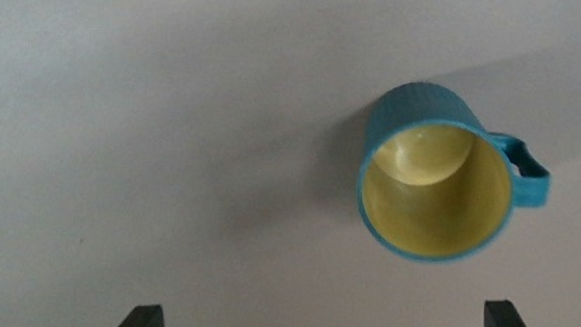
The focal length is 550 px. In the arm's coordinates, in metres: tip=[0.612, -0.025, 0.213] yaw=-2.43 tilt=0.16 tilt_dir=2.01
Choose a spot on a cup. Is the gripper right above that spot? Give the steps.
Cup: at (441, 184)
Spot straight below the gripper: (357, 111)
Error right in the picture: about 0.060 m
Error up in the picture: about -0.052 m
Picture right, in the arm's axes = (cos(yaw), sin(yaw)) = (cos(-2.43), sin(-2.43)) = (-0.757, -0.653)
Picture up, in the arm's axes = (-sin(yaw), cos(yaw)) = (0.653, -0.757)
Move = error right * picture right + error up * picture up = 0.060 * (-0.757, -0.653) + (-0.052) * (0.653, -0.757) = (-0.079, 0.000) m
Target = tip + move = (0.612, -0.025) + (-0.079, 0.000) = (0.533, -0.025) m
Length of the move = sqrt((-0.079)^2 + 0.000^2) = 0.079 m
Lined up (within 0.02 m)? 0.079 >= 0.02, so no
